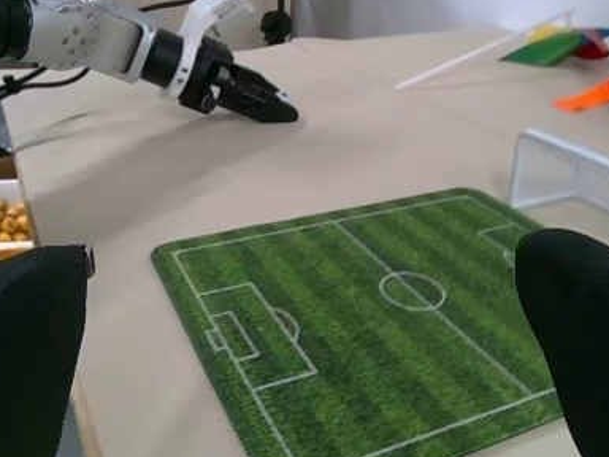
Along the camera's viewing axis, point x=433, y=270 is 347 millimetres out.
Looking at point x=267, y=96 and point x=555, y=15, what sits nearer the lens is point x=267, y=96.
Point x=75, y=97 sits 637 millimetres from the camera.
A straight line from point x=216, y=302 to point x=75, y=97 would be 414 millimetres long.
